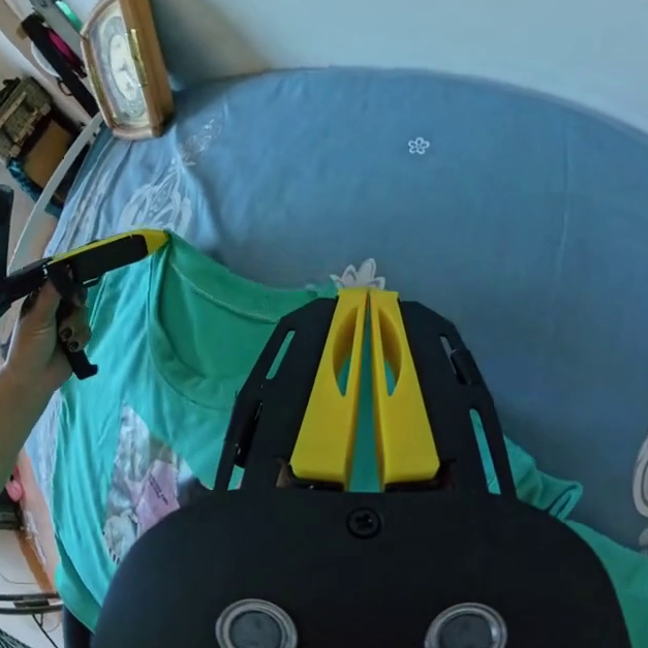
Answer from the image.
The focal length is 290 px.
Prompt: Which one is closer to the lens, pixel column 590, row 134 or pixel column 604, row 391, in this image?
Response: Pixel column 604, row 391.

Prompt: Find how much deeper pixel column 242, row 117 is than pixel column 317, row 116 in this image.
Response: Approx. 9.0 cm.

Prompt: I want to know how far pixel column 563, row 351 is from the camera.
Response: Approx. 21.9 cm.

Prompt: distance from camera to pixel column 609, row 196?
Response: Approx. 21.5 cm.

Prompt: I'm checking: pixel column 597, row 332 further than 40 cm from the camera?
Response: No.

